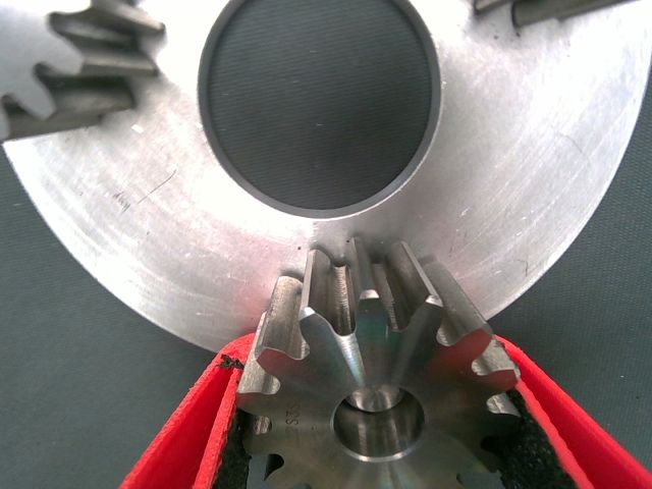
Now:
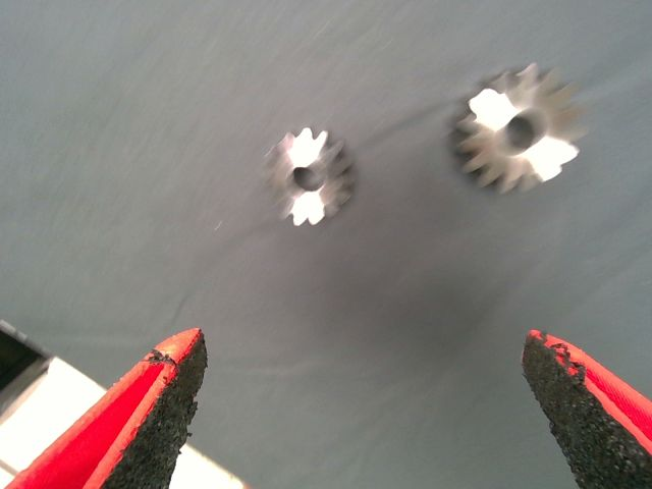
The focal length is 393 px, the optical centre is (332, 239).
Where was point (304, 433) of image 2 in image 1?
out of view
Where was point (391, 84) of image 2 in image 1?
out of view
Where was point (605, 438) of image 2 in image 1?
on the gripper
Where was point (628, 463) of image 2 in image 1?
on the gripper
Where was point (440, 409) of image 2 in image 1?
out of view
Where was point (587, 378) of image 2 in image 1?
on the gripper
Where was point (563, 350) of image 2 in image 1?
on the gripper
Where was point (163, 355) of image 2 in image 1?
on the gripper
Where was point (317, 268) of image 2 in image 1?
out of view
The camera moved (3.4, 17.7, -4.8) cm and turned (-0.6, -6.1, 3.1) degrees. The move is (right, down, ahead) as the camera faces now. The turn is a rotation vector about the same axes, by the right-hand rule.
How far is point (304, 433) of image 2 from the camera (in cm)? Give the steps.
Match in image 1: out of view, so can't triangulate
Estimated depth ≈ 26.2 cm
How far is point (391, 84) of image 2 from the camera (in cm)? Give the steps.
Match in image 1: out of view, so can't triangulate
Estimated depth ≈ 18.3 cm
